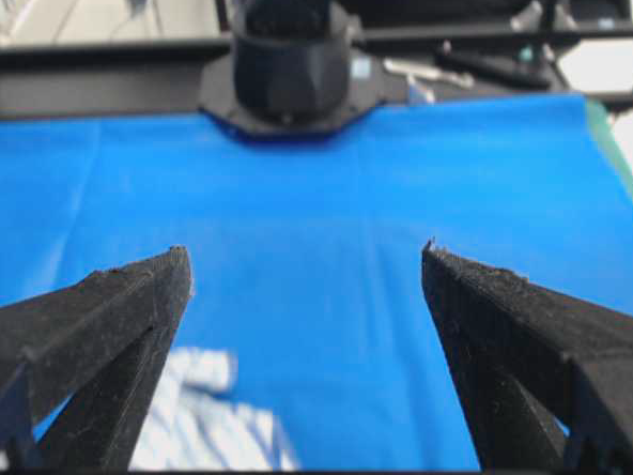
point (104, 83) → point (275, 154) length (cm) ... 27.0
point (345, 384) distance from lens (cm) ... 47.5
point (178, 398) vs point (13, 109) nearer ... point (178, 398)
point (530, 261) depth value (cm) ... 56.7
